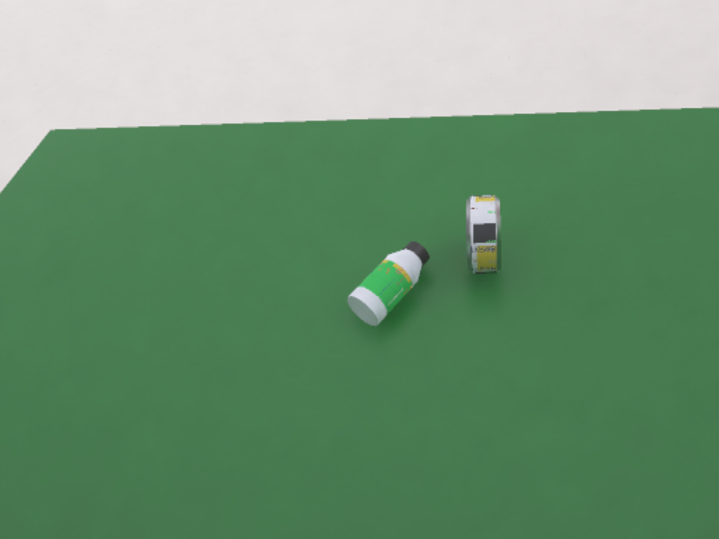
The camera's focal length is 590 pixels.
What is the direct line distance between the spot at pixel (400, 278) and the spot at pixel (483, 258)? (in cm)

9 centimetres

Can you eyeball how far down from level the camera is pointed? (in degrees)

49 deg

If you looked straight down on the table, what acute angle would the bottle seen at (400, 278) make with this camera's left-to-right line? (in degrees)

49 deg

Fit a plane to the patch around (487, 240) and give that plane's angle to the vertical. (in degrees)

39 deg

